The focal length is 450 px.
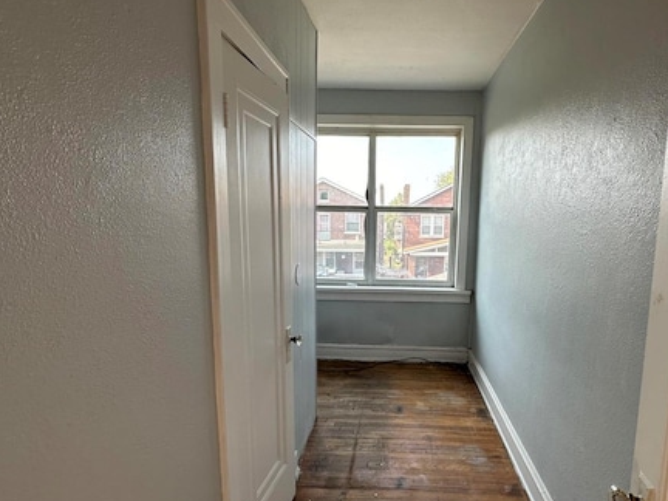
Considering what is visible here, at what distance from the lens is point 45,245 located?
73 centimetres

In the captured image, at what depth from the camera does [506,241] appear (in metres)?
2.78

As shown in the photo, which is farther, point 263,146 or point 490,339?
point 490,339

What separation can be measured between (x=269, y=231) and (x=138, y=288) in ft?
2.85

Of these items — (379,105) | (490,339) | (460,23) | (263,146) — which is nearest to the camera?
(263,146)

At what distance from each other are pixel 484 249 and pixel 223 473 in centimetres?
272

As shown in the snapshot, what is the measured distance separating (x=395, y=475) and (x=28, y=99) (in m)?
2.28

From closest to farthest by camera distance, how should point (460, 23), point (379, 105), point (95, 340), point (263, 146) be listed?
point (95, 340) → point (263, 146) → point (460, 23) → point (379, 105)

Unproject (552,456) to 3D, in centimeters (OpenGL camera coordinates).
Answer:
(95, -89, -177)

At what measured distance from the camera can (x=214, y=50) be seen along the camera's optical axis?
1.25m

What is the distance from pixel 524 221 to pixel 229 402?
5.88 ft

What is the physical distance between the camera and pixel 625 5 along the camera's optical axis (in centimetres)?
129

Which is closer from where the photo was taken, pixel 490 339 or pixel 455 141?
pixel 490 339

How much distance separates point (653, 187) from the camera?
42.9 inches

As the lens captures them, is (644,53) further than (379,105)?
No

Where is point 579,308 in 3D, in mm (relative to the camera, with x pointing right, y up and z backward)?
(925, -219, -1564)

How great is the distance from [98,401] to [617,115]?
1558 mm

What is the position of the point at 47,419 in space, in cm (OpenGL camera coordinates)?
(-43, -26, -74)

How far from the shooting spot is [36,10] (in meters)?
0.71

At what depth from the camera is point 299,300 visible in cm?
235

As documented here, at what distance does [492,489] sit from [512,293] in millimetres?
1099

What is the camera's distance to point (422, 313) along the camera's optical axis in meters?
4.10

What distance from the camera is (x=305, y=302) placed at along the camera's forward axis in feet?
8.25
